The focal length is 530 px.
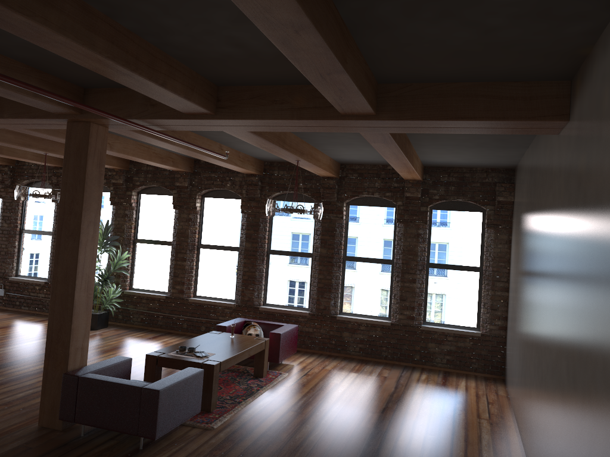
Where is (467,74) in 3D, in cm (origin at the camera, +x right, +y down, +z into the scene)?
(123, -98, 398)

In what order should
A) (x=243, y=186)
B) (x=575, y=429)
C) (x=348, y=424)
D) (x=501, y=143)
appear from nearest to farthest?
(x=575, y=429) → (x=348, y=424) → (x=501, y=143) → (x=243, y=186)

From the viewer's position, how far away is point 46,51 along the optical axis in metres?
4.14

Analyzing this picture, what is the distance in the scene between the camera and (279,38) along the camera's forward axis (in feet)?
9.09

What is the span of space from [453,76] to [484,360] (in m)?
5.99

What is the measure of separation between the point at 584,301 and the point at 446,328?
5844 mm

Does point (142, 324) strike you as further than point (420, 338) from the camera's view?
Yes

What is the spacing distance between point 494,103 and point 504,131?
427mm

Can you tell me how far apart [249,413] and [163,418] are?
4.65 feet

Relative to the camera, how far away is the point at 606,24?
2.93m

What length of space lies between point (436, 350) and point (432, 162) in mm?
3114

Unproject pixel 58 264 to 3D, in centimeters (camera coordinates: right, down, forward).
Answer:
(-249, 61, 533)

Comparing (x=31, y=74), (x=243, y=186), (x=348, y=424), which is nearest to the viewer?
(x=31, y=74)

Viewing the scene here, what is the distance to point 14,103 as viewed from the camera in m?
5.49

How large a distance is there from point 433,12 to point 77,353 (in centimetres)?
464

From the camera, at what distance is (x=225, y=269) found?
10.2m

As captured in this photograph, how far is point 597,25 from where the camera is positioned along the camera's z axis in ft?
9.70

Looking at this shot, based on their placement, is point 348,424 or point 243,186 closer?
point 348,424

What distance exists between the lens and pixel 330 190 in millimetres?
9283

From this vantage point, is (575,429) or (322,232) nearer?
(575,429)

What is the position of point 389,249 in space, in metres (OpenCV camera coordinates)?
(1.49, 0.80, 9.32)

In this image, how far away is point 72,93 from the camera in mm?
5086

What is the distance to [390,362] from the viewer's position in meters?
8.96
